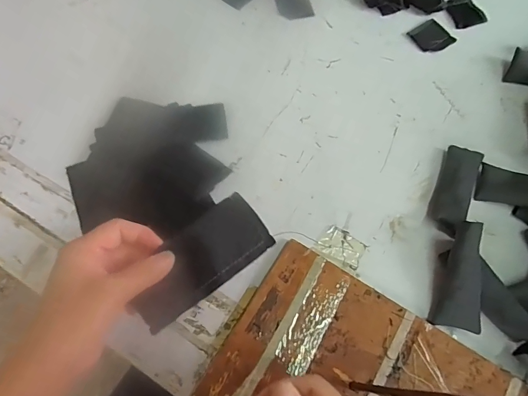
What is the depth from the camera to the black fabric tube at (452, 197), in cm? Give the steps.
Edge pixels: (465, 148), (442, 231)
True span across the line of sight: about 9.7 cm
Span in pixels = sqrt((465 - 442)^2 + (231 - 148)^2) = 86 px
Focal length: about 370 px
Depth = focal length * true span / span in pixels = 370 * 9.7 / 86 = 41.7 cm
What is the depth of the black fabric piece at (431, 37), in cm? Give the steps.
Edge pixels: (420, 24), (443, 49)
True span across the line of sight: about 4.8 cm
Span in pixels = sqrt((443 - 420)^2 + (49 - 24)^2) = 34 px
Depth = focal length * true span / span in pixels = 370 * 4.8 / 34 = 52.2 cm
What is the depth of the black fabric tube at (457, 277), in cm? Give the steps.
Edge pixels: (477, 222), (453, 327)
True span across the line of sight: about 10.6 cm
Span in pixels = sqrt((477 - 453)^2 + (327 - 222)^2) = 108 px
Depth = focal length * true span / span in pixels = 370 * 10.6 / 108 = 36.3 cm
